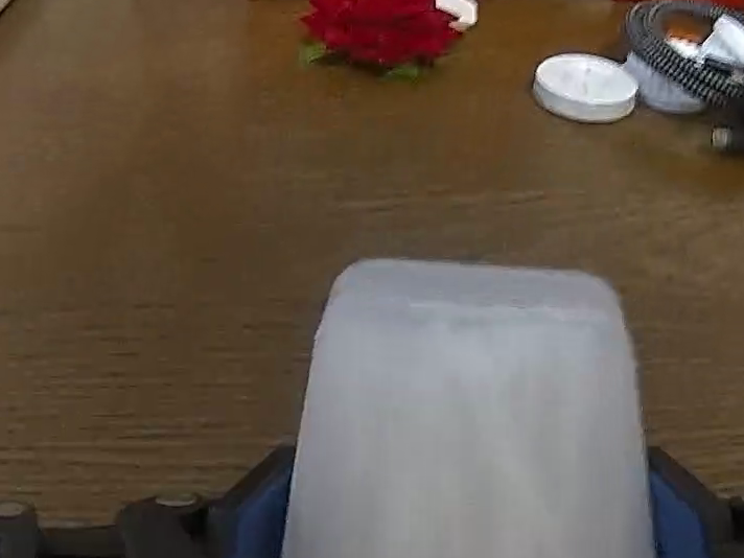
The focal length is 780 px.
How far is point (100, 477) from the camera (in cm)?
16.1
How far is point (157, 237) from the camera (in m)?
0.223
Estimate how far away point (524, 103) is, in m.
0.297
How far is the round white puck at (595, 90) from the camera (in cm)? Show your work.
Actual span ≈ 4.0 cm
Edge pixels: (534, 78), (635, 98)
Span in the image = √((635 - 534)² + (98 - 78)²) = 103 px
Distance = focal length · actual span / span in the image = 780 · 4.0 / 103 = 30.3 cm
